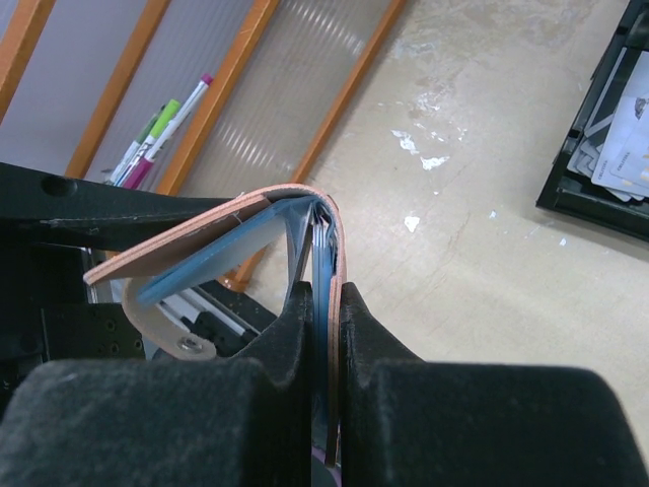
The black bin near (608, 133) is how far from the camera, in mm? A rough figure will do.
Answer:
It's roughly 364 mm from the lens.
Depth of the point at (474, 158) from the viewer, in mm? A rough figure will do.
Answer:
429 mm.
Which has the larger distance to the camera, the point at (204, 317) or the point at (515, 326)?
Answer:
That's the point at (204, 317).
